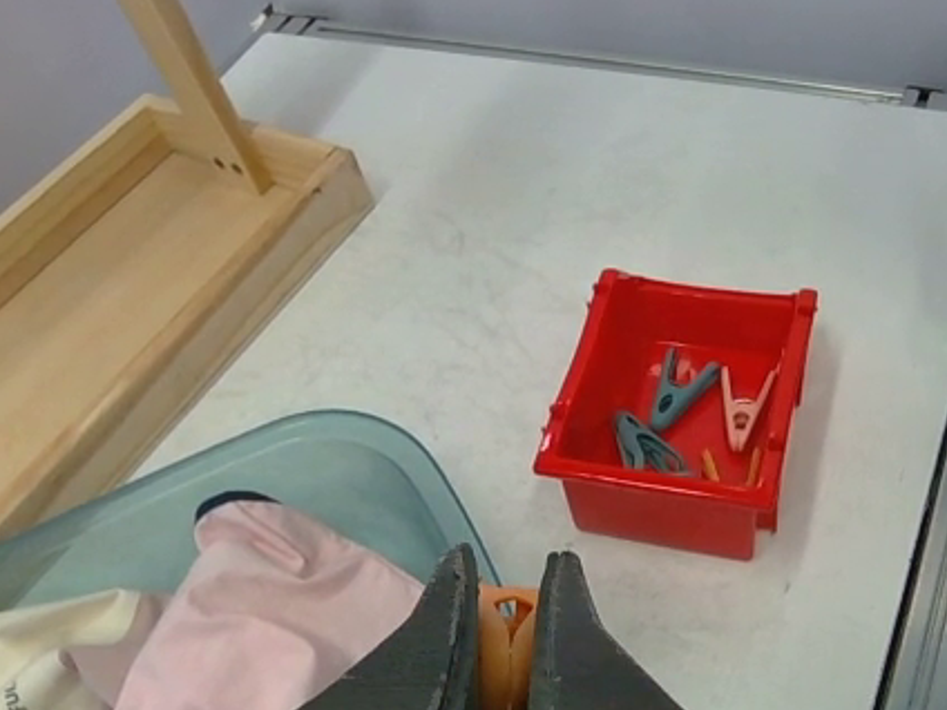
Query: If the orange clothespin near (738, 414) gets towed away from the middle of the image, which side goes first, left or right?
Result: right
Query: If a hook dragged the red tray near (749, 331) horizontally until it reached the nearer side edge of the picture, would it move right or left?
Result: right
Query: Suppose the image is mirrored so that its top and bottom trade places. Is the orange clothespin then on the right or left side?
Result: right
